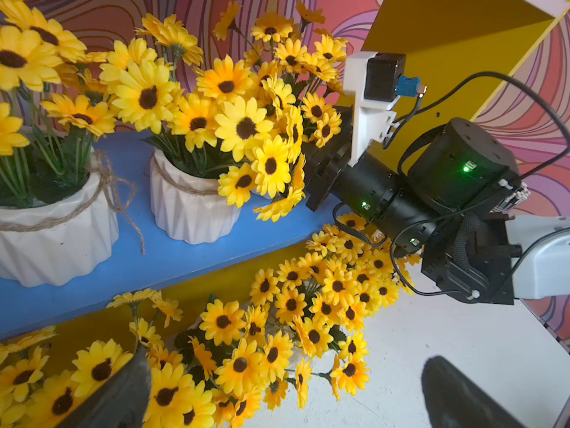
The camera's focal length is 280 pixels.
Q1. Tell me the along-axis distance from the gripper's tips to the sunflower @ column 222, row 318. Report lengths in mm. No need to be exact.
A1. 118

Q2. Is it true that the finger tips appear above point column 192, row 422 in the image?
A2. yep

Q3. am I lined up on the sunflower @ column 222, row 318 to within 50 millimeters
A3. nope

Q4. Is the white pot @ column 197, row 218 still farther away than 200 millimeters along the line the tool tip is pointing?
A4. nope

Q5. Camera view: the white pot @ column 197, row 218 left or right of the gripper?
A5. left

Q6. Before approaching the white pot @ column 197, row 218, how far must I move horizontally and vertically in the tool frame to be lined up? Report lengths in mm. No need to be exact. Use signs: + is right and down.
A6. [-78, 32]

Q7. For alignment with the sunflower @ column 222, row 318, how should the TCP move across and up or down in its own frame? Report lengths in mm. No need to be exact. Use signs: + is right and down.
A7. [-54, 100]

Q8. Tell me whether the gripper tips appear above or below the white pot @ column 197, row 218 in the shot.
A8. below

